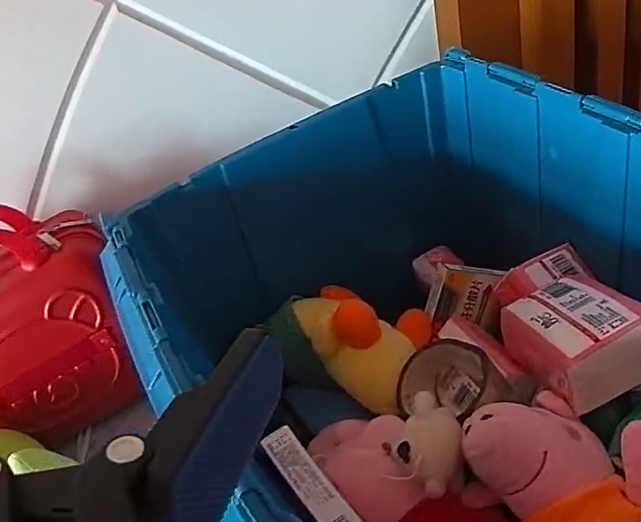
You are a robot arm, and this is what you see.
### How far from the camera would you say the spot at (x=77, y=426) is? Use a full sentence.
The camera is separated from the spot at (x=77, y=426) by 25.2in.

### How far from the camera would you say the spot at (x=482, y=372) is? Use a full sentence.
The camera is separated from the spot at (x=482, y=372) by 15.0in.

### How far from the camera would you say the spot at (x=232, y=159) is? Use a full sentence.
The camera is separated from the spot at (x=232, y=159) by 19.2in.

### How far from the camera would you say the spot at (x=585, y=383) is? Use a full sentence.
The camera is separated from the spot at (x=585, y=383) by 12.6in.

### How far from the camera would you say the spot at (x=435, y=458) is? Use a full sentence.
The camera is separated from the spot at (x=435, y=458) by 12.3in.

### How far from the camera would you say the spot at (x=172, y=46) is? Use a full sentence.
The camera is separated from the spot at (x=172, y=46) by 25.5in.

